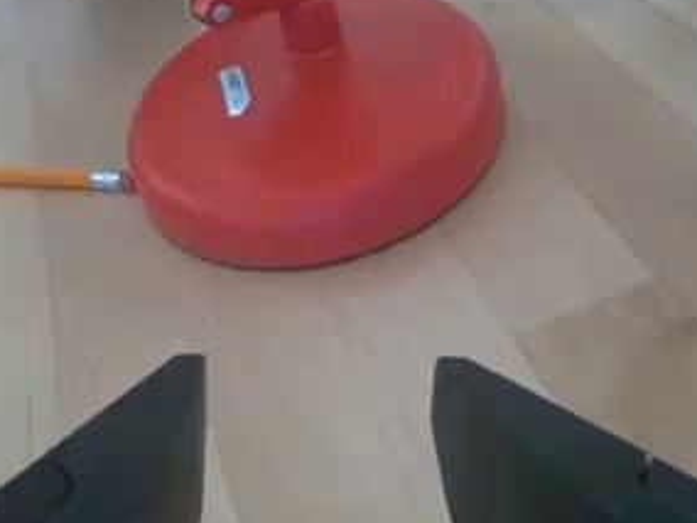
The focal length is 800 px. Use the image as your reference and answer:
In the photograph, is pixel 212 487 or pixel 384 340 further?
pixel 384 340

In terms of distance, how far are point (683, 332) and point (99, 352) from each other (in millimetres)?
181

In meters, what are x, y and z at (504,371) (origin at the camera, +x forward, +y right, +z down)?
(0.234, 0.043, 0.031)

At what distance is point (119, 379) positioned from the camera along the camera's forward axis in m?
0.258

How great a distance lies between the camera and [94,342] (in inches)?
10.71

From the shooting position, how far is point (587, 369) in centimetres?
23.0

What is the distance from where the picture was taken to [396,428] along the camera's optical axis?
0.227 meters

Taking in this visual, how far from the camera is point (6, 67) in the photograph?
0.427 metres

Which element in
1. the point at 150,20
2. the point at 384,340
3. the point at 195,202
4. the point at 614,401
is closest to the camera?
the point at 614,401

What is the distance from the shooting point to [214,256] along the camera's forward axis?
11.10 inches

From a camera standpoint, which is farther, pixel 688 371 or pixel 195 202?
pixel 195 202

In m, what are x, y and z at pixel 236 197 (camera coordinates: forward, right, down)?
(0.272, -0.038, -0.022)

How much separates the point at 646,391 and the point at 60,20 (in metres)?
0.377

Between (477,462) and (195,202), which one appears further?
(195,202)

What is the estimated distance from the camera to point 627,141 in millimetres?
289

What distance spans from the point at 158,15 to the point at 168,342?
23.3cm

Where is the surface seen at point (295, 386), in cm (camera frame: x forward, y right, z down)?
(24.4, -1.7, 3.8)

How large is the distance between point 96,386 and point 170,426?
19.1 centimetres

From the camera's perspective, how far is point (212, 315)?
271 mm

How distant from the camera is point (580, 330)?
0.783 ft

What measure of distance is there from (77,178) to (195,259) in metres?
0.080

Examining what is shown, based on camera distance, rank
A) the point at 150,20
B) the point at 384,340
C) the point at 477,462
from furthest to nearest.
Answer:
the point at 150,20, the point at 384,340, the point at 477,462

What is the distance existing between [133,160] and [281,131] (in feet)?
0.201
